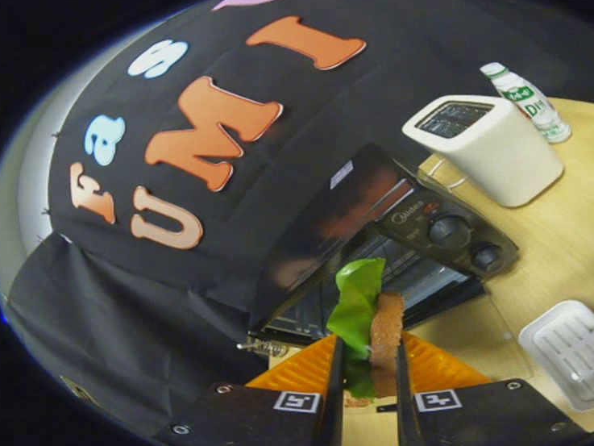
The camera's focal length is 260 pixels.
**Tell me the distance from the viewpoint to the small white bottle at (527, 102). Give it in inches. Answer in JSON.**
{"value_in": 10.0}

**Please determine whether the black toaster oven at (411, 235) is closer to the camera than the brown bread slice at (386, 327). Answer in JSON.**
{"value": false}

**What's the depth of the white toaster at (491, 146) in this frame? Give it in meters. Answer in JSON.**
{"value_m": 0.237}

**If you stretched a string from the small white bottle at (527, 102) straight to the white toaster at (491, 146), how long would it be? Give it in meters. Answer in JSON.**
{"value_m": 0.176}

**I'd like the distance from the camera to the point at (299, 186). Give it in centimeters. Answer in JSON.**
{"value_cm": 75.3}

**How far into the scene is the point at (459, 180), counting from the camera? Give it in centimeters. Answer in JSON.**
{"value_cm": 44.3}

